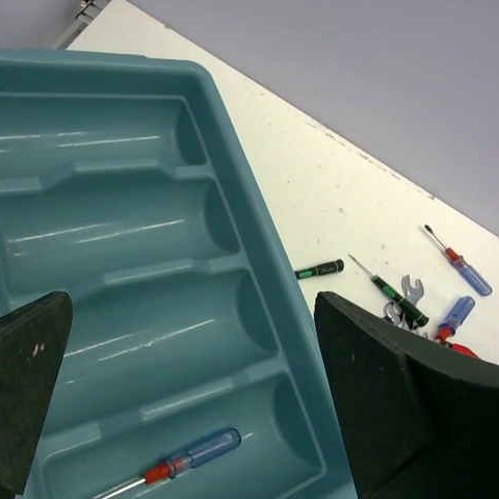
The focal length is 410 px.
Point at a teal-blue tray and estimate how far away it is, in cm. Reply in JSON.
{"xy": [104, 184], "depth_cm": 42.1}
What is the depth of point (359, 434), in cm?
10.9
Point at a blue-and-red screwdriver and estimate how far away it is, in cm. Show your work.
Pixel: (467, 270)
Edges: (425, 229), (489, 293)
Apparent size = sqrt((489 - 425)**2 + (293 - 229)**2) = 91 px
Real size ~ 15.0 cm
Depth = focal length * real size / apparent size = 410 * 15.0 / 91 = 67.6 cm
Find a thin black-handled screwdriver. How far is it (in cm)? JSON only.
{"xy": [331, 267], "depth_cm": 55.8}
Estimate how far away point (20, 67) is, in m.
0.402
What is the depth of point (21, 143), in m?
0.447
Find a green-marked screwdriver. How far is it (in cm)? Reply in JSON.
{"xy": [414, 316], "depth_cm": 58.0}
